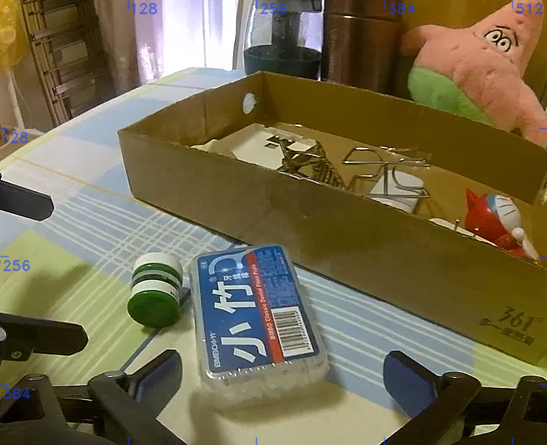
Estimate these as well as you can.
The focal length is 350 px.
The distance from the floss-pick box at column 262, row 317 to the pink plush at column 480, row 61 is 0.39 meters.
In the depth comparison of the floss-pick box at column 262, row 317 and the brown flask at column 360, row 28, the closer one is the floss-pick box.
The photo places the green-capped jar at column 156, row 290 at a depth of 0.18 meters.
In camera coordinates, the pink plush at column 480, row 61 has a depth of 0.35 meters.
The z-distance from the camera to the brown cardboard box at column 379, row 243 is 0.18 meters.
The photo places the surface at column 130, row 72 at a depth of 1.84 meters.
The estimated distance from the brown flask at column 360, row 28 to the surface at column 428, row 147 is 0.20 meters.
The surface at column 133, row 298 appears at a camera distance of 0.18 meters.
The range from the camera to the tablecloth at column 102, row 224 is 0.27 meters.
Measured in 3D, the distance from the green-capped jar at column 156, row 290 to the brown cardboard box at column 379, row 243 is 0.12 meters.
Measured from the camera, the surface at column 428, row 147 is 0.35 meters away.
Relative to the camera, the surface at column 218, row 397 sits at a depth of 0.16 meters.
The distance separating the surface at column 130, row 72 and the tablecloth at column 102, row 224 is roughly 1.93 meters.
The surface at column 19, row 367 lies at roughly 0.16 meters from the camera.
